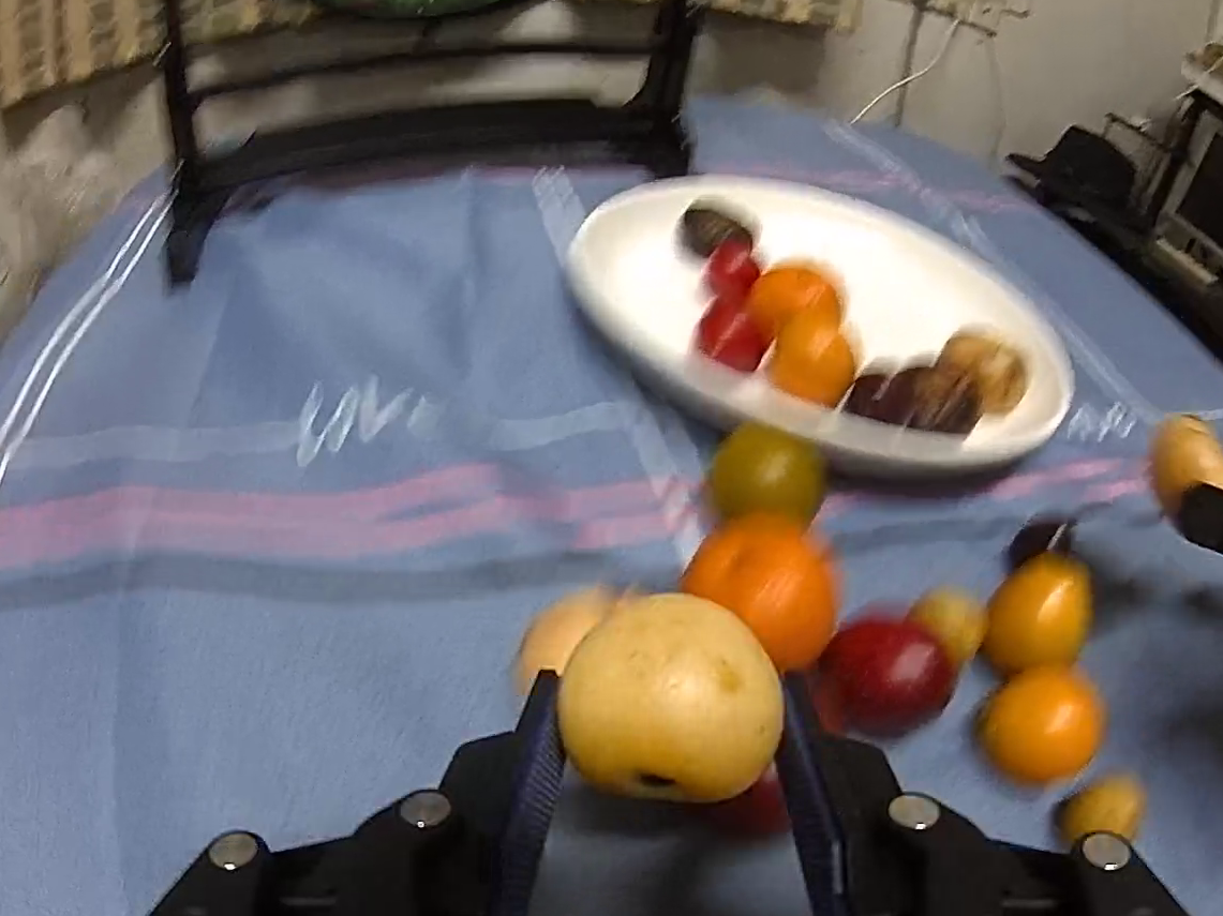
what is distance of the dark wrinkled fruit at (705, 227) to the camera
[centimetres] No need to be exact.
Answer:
Approximately 33cm.
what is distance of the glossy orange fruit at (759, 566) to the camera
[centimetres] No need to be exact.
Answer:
Approximately 17cm.
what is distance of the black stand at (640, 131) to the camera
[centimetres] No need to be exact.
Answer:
Approximately 42cm.
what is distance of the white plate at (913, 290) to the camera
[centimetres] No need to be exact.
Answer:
Approximately 36cm.
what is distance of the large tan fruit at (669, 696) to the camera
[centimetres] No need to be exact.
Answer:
Approximately 10cm.
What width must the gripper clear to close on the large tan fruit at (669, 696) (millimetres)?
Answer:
Approximately 39mm.
